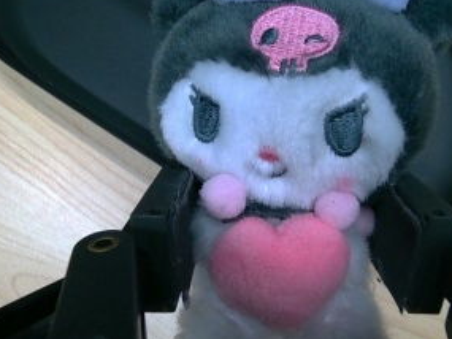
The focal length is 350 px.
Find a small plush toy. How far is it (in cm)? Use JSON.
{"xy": [292, 87], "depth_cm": 6.9}
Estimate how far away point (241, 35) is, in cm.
6.9
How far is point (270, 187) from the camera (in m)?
0.07
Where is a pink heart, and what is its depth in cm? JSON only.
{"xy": [276, 266], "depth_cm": 7.2}
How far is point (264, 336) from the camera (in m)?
0.07
